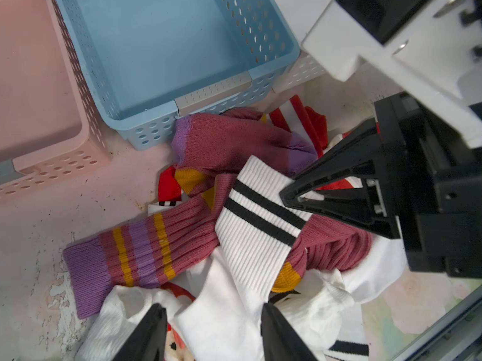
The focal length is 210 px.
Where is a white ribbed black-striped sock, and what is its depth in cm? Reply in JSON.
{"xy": [257, 227], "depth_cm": 19.2}
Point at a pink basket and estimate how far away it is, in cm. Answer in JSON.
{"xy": [7, 102], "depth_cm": 26.4}
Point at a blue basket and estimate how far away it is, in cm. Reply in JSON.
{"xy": [180, 50], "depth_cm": 29.7}
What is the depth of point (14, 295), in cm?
22.8
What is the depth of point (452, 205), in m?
0.089
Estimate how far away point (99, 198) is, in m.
0.255
